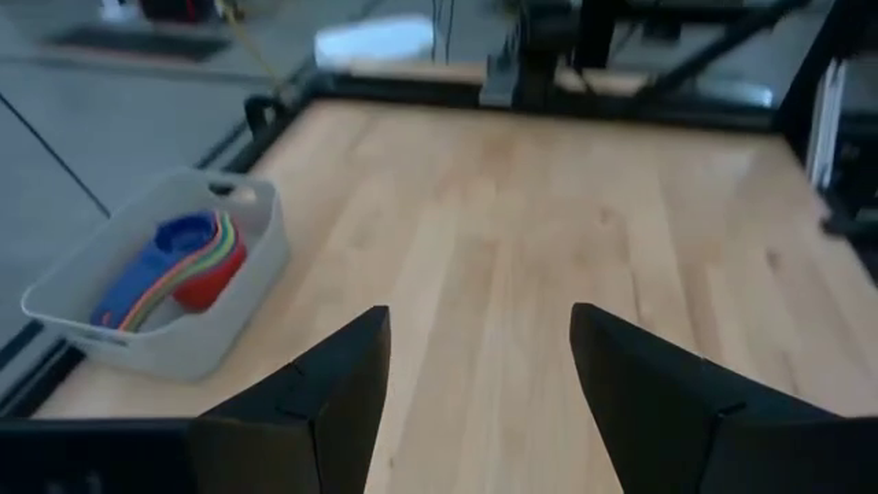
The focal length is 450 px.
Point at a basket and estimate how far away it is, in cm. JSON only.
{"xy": [181, 343], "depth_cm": 33.8}
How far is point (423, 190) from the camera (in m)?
0.557
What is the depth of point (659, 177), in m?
0.568
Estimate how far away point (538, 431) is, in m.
0.341
